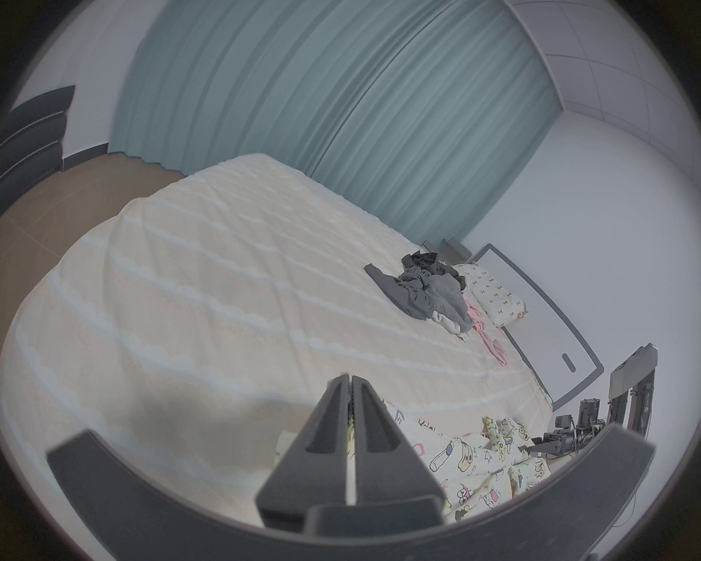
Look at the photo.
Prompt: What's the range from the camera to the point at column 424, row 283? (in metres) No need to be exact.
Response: around 0.55 m

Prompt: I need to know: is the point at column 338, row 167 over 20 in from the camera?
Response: yes

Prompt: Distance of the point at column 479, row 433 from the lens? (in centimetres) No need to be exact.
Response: around 26 cm

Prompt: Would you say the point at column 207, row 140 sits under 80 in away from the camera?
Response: yes

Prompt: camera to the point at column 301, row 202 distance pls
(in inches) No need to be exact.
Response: around 23 in

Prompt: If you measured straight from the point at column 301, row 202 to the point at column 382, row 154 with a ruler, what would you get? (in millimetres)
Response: around 993 mm

